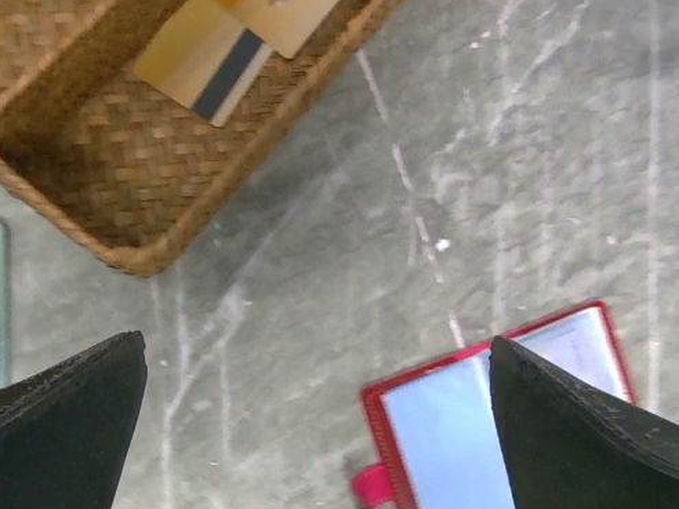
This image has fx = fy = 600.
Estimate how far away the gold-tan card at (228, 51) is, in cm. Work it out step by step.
True size: about 5.2 cm
Edges: (175, 14), (259, 72)
Size in pixels = sqrt((259 - 175)^2 + (72 - 14)^2) = 102 px
Depth = focal length * true size / size in pixels = 600 * 5.2 / 102 = 30.6 cm
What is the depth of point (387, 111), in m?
0.338
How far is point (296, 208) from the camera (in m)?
0.323
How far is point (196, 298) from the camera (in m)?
0.309
